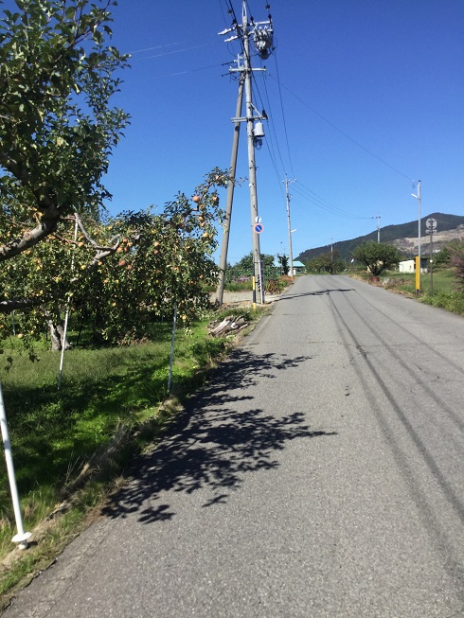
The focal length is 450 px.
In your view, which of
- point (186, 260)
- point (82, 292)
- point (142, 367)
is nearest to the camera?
point (186, 260)

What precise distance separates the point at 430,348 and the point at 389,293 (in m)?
17.4

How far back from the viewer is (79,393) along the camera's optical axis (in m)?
7.40

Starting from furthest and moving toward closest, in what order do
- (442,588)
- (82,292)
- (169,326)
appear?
(169,326)
(82,292)
(442,588)

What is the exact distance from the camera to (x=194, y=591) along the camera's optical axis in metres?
2.54

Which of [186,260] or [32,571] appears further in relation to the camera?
[186,260]

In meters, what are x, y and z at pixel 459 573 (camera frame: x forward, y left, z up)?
(2.60, -1.32, -1.53)

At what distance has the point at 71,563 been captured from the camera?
2.91 metres

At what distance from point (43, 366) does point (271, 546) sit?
808 cm

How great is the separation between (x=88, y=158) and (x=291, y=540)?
3899mm

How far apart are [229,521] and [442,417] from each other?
10.5 feet

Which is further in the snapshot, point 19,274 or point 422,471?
point 19,274

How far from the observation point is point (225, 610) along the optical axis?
7.82 feet

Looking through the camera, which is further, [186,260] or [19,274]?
[19,274]

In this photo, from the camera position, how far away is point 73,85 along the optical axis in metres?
3.93

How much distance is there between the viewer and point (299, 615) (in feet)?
7.61

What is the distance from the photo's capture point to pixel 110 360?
9.96m

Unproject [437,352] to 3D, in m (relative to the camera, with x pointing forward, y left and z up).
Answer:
(9.05, -4.15, -0.88)

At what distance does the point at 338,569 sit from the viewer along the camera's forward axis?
267 cm

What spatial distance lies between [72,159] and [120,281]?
9.12 feet

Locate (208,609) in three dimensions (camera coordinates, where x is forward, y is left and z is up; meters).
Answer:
(2.40, 0.12, -1.61)

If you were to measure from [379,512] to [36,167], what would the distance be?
13.2 ft

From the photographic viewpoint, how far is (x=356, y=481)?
379 cm
